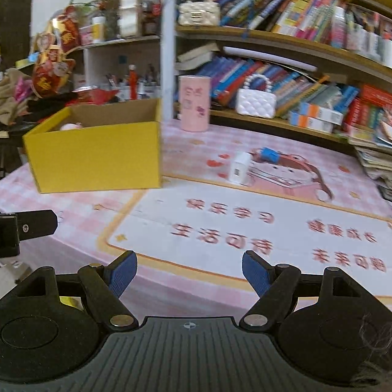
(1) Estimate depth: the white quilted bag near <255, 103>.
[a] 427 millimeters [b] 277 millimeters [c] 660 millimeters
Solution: c
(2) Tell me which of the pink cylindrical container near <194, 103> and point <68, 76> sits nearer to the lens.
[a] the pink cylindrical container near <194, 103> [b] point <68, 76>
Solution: a
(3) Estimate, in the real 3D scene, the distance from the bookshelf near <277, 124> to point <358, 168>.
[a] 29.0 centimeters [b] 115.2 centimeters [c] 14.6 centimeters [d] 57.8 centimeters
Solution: a
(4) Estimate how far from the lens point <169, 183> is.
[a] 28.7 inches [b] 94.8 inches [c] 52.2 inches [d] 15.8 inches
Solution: d
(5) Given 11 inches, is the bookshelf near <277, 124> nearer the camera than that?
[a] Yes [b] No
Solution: b
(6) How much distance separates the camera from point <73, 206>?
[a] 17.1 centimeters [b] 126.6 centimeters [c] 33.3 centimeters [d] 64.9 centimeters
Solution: c
